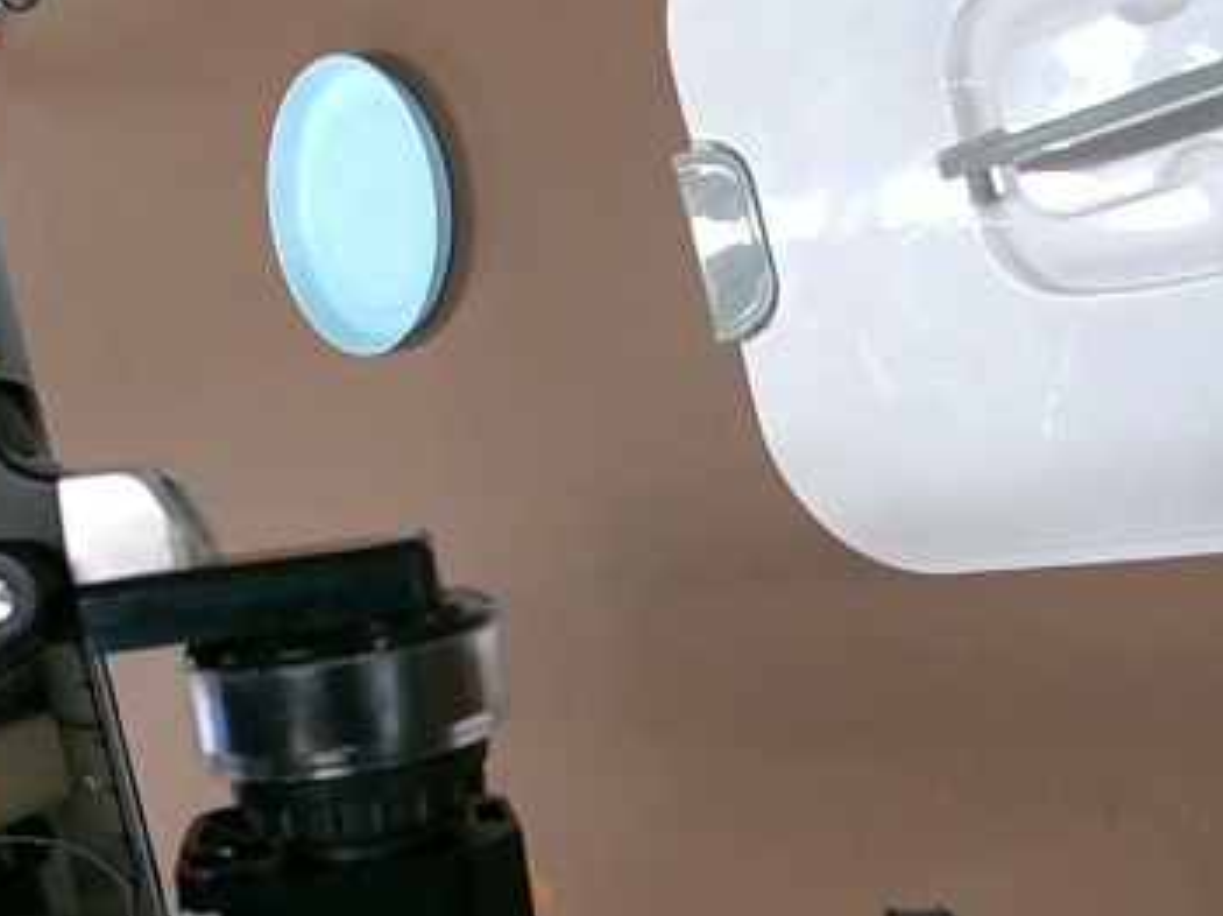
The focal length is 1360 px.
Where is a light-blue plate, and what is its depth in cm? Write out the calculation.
Position in the image: (361, 176)
Opposite edges: (361, 61), (361, 354)
Apparent size = 354 - 61 = 293 px
Actual size ≈ 18.2 cm
Depth = focal length · actual size / apparent size = 1360 · 18.2 / 293 = 84.5 cm
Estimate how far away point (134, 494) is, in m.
0.150
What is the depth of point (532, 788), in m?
0.844
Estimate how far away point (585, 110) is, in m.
0.699
